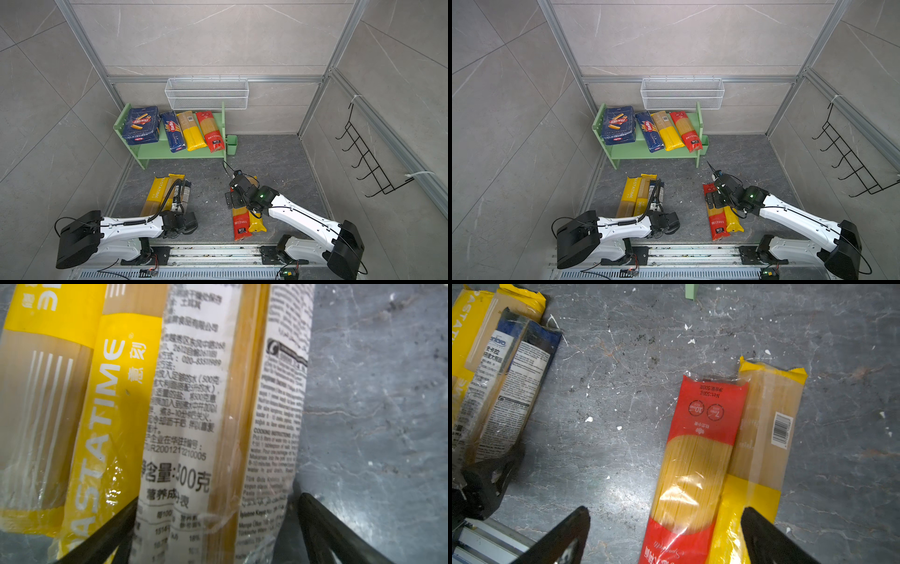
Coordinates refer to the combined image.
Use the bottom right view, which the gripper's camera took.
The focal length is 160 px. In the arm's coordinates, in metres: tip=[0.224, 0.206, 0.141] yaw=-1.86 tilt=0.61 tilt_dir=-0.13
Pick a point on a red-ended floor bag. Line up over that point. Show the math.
Red-ended floor bag: at (697, 466)
Where the gripper would land: (677, 480)
Gap right in the picture ≈ 0.025 m
Gap up in the picture ≈ 0.016 m
Picture right, in the arm's axes = (cos(yaw), sin(yaw)) = (cos(-1.86), sin(-1.86)) = (-0.285, -0.958)
Picture up, in the arm's axes = (-sin(yaw), cos(yaw)) = (0.958, -0.285)
Move = gap right * picture right + gap up * picture up = 0.025 * (-0.285, -0.958) + 0.016 * (0.958, -0.285) = (0.008, -0.029) m
New position = tip + move = (0.224, 0.206) + (0.008, -0.029) = (0.232, 0.177) m
Distance to move = sqrt(0.008^2 + (-0.029)^2) = 0.030 m
Lined up before the move (within 0.02 m)? 0.030 >= 0.02, so no
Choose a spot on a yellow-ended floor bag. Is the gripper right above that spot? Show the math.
Yellow-ended floor bag: at (765, 439)
Where the gripper would land: (677, 480)
Gap right in the picture ≈ 0.103 m
Gap up in the picture ≈ 0.046 m
Picture right, in the arm's axes = (cos(yaw), sin(yaw)) = (cos(-1.86), sin(-1.86)) = (-0.285, -0.958)
Picture up, in the arm's axes = (-sin(yaw), cos(yaw)) = (0.958, -0.285)
Move = gap right * picture right + gap up * picture up = 0.103 * (-0.285, -0.958) + 0.046 * (0.958, -0.285) = (0.015, -0.112) m
New position = tip + move = (0.224, 0.206) + (0.015, -0.112) = (0.239, 0.094) m
Distance to move = sqrt(0.015^2 + (-0.112)^2) = 0.113 m
Lined up (within 0.02 m)? 0.113 >= 0.02, so no
